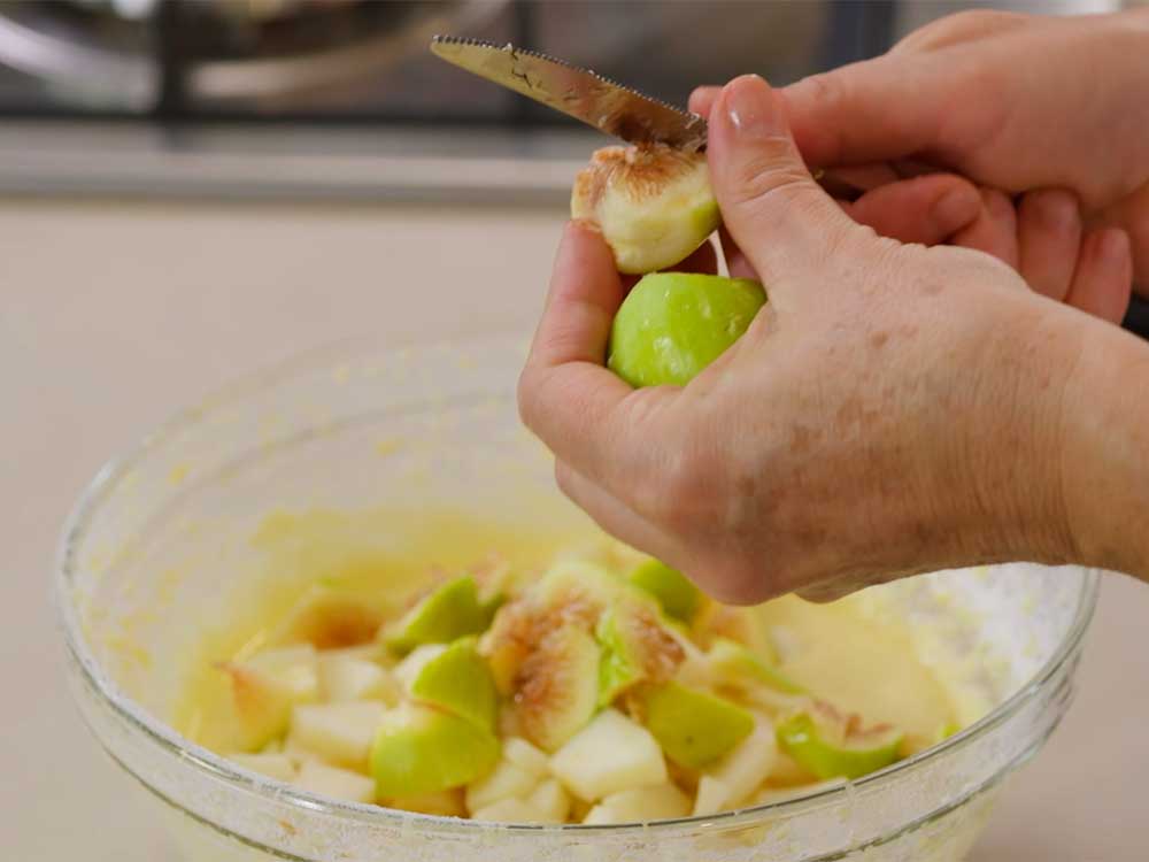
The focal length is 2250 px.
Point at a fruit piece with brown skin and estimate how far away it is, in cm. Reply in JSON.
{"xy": [647, 205], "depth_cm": 49.9}
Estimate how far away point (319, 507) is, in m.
0.64
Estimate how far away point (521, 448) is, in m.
0.65
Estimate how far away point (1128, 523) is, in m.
0.42
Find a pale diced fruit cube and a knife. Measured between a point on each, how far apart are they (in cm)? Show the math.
Pale diced fruit cube: pixel (609, 757), depth ≈ 53.1 cm
Knife: pixel (590, 98), depth ≈ 48.8 cm
Gap in the image plane ≈ 14.9 cm
Depth gap = 53.1 - 48.8 = 4.3 cm
Distance = √(gap in the image plane² + depth gap²) = √(14.9² + 4.3²) = 15.5 cm
